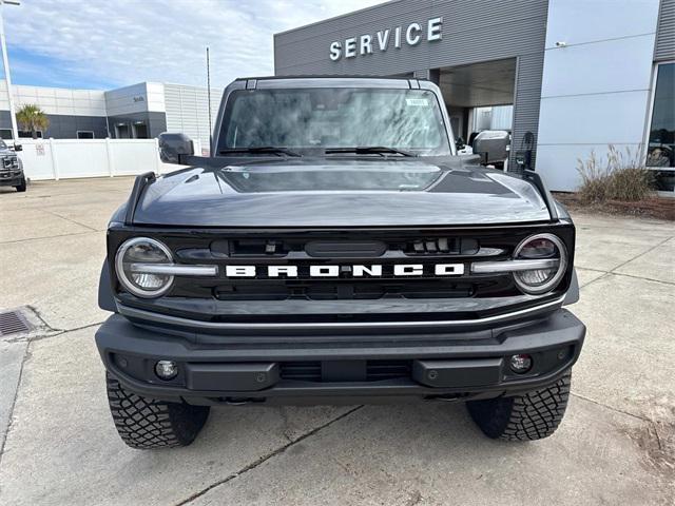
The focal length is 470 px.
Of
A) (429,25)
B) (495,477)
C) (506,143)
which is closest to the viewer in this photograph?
(495,477)

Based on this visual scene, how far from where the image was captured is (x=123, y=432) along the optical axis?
2.08 m

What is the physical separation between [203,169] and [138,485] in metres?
1.56

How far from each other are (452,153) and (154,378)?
2.20 m

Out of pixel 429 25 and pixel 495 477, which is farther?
pixel 429 25

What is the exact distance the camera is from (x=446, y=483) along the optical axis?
204 cm

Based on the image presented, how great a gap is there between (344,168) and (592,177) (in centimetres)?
1074

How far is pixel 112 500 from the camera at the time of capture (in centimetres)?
195

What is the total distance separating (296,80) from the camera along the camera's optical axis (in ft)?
10.6

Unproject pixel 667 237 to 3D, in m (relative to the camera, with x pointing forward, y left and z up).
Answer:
(7.25, -5.05, 0.23)

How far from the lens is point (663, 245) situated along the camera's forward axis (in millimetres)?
6688

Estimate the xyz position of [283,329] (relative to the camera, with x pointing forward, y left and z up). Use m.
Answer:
(1.67, 0.19, -0.27)

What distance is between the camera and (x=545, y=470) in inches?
83.2

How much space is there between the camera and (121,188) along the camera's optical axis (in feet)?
53.3

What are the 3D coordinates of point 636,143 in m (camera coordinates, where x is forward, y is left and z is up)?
(11.11, -7.02, 2.56)

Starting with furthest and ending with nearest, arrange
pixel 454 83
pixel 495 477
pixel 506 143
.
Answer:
pixel 454 83, pixel 506 143, pixel 495 477

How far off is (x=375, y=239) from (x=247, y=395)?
708mm

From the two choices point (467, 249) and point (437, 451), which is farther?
point (437, 451)

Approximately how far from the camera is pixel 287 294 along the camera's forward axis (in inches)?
67.2

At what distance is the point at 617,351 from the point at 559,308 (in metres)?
1.87

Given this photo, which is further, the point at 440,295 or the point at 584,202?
the point at 584,202

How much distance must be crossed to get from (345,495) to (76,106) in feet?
161

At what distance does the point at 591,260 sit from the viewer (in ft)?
19.1
